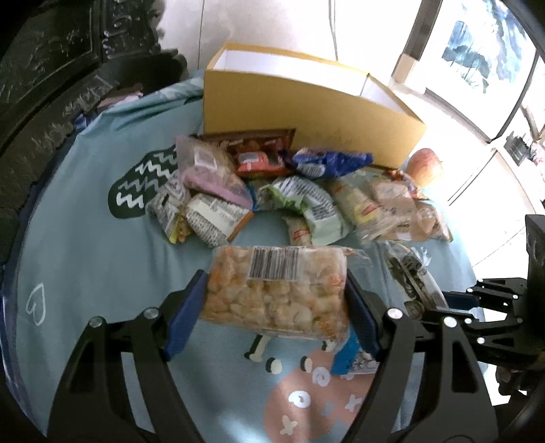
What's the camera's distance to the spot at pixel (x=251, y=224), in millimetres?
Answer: 221 millimetres.
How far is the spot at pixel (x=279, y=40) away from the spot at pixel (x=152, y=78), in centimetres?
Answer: 27.8 centimetres.
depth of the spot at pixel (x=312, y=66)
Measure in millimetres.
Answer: 354 millimetres.
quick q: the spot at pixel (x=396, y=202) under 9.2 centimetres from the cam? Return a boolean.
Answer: False
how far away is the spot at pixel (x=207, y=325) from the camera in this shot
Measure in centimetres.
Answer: 15.4 centimetres.
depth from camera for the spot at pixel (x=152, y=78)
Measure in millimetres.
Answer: 303 millimetres.
